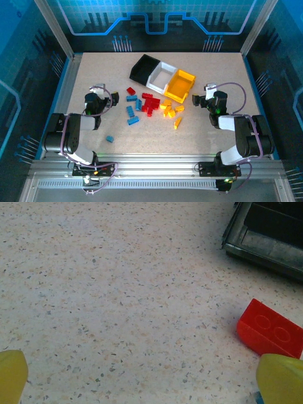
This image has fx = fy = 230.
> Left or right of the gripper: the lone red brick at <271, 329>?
right
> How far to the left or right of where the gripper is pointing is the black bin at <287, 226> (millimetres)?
right 200
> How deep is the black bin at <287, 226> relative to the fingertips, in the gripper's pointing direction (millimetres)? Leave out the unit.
252
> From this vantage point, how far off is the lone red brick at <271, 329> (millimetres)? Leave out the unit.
182
